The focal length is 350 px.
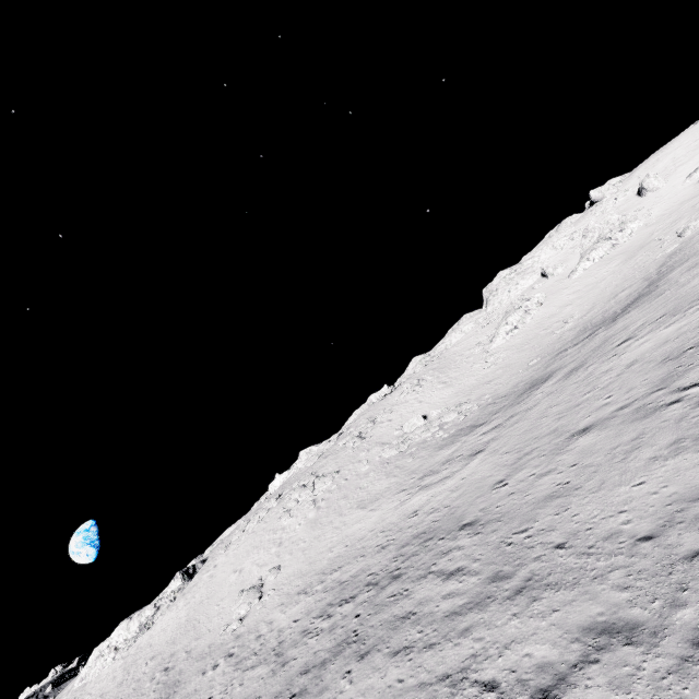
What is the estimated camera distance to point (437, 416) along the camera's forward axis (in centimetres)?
3700

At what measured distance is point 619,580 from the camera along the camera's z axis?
7.98m

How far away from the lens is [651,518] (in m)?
8.99

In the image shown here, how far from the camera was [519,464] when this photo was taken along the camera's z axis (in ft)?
55.1

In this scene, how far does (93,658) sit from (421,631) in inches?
1835

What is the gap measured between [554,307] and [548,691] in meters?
47.5

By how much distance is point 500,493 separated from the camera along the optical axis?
15.5 metres

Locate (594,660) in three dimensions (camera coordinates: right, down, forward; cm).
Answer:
(476, 604, 679)

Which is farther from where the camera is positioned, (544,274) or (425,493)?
(544,274)

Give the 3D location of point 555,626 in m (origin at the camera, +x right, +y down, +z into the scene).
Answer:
(4.69, 6.31, 7.96)

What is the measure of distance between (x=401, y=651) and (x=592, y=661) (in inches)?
231

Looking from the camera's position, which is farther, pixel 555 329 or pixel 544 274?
pixel 544 274

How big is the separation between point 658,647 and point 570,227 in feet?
244

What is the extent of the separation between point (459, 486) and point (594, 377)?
1002 centimetres

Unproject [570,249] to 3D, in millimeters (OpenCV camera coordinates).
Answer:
(37573, -16978, 59375)

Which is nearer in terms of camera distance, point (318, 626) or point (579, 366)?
point (318, 626)

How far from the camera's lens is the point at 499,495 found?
15391 millimetres

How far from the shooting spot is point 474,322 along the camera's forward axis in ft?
211

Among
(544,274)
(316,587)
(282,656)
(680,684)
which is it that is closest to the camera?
(680,684)

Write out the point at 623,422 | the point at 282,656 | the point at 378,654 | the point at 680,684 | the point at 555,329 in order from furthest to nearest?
the point at 555,329 > the point at 282,656 > the point at 623,422 > the point at 378,654 > the point at 680,684

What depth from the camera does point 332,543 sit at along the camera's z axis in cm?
2656

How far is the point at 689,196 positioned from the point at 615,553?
184ft

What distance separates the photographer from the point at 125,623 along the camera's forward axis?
3694 cm
